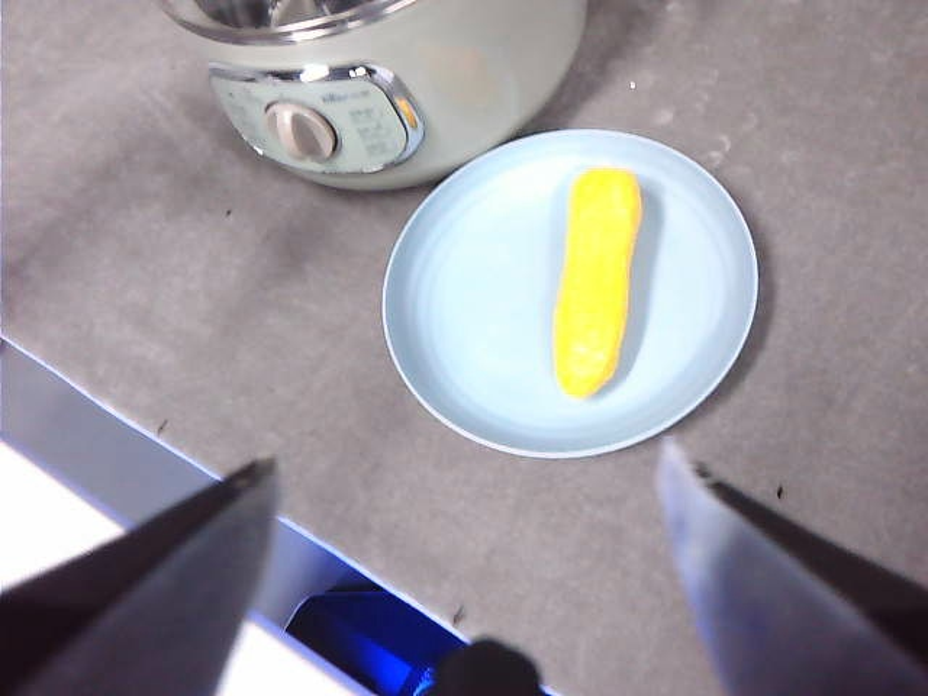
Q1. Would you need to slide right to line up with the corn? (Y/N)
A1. Y

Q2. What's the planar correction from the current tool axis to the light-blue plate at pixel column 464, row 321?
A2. 0.6 centimeters to the left and 5.1 centimeters down

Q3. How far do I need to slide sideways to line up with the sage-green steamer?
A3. 0.3 centimeters to the right

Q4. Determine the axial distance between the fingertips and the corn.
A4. 20.7 centimeters

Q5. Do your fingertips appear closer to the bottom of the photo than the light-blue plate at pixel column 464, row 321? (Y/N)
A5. Y

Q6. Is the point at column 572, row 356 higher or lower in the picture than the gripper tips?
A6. higher

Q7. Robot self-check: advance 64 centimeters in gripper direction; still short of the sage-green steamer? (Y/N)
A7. N

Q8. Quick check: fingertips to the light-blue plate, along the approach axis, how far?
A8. 24.2 centimeters

